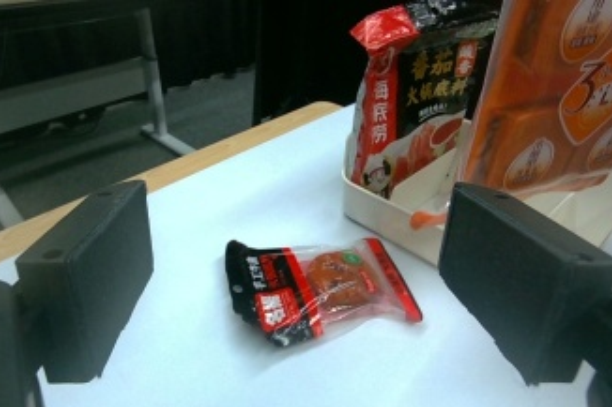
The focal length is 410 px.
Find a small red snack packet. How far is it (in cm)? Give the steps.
Location: (303, 287)
Opposite edges: (232, 293), (408, 291)
Apparent size = sqrt((408 - 232)^2 + (293 - 291)^2) = 176 px
Physical size: about 14.8 cm
Distance = focal length * physical size / apparent size = 410 * 14.8 / 176 = 34.5 cm
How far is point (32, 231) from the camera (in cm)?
42.7
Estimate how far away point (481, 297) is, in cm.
8.7
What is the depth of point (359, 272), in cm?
34.7
